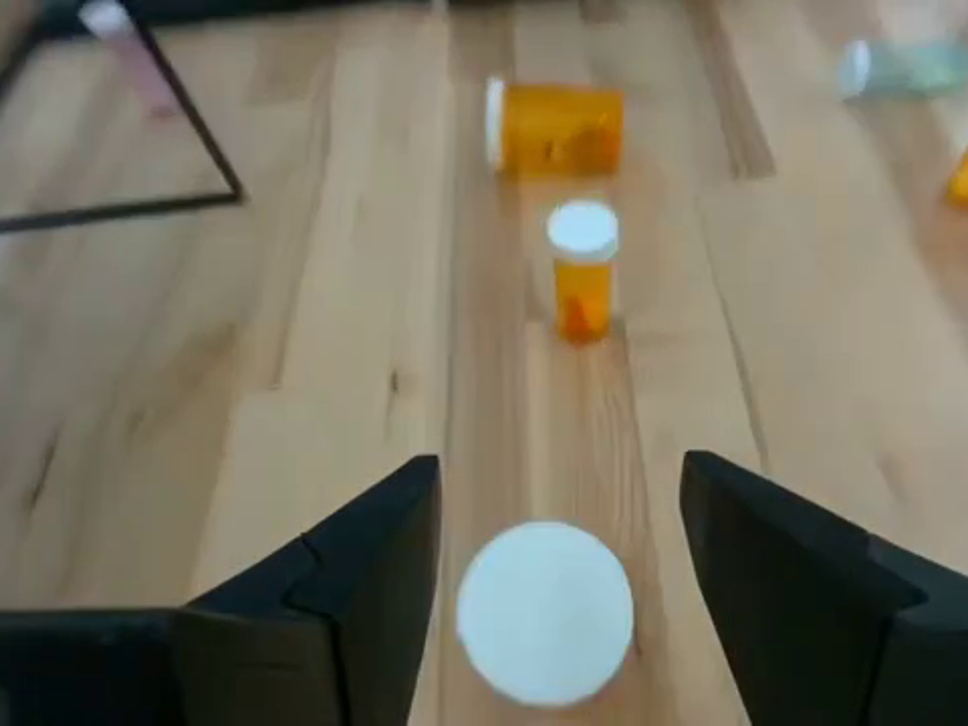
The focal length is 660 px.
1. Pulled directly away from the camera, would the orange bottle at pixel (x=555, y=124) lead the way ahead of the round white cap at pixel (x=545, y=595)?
yes
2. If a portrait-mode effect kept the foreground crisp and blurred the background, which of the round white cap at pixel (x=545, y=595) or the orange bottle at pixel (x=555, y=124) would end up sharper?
the round white cap
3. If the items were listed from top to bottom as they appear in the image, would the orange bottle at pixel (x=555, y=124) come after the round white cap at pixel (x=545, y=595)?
no
